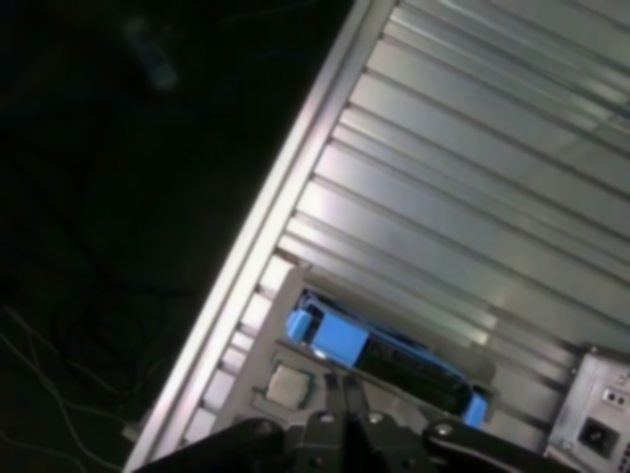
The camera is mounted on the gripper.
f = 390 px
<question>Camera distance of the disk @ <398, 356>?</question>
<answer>8.5 in</answer>
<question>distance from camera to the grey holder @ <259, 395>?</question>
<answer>13.6 in</answer>
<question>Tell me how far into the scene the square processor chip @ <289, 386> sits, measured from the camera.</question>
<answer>13.5 in</answer>
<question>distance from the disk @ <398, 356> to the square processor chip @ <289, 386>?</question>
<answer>6.2 in</answer>
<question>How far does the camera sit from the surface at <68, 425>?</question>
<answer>45.4 in</answer>
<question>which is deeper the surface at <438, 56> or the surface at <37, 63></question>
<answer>the surface at <37, 63></answer>
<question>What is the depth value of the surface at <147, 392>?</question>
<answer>45.5 in</answer>
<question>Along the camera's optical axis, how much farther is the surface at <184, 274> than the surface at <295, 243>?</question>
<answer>31.6 in</answer>
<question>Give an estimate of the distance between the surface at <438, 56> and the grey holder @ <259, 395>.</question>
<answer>14.4 in</answer>
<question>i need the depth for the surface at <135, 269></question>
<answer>46.0 in</answer>
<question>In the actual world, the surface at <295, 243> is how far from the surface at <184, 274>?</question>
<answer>35.1 in</answer>
